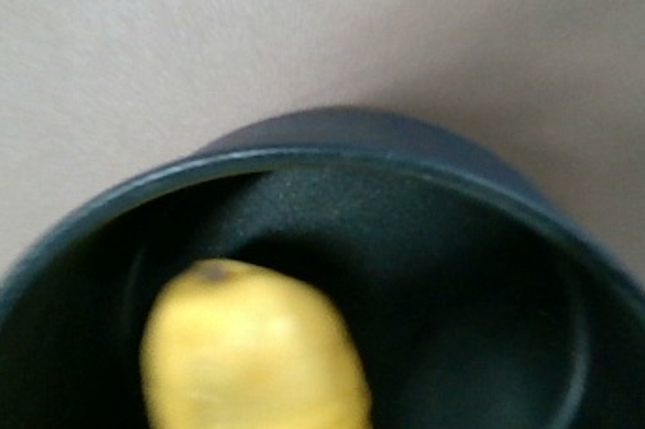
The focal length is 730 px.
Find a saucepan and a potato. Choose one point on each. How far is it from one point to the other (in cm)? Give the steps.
Saucepan: at (473, 373), depth ≈ 23.0 cm
Potato: at (257, 401), depth ≈ 18.5 cm
Offset in the image plane ≈ 6.4 cm
Depth offset = 23.0 - 18.5 = 4.5 cm
Total distance = √(offset in the image plane² + depth offset²) = √(6.4² + 4.5²) = 7.8 cm
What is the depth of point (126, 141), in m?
0.225
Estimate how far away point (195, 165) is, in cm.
13.5
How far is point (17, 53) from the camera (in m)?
0.221
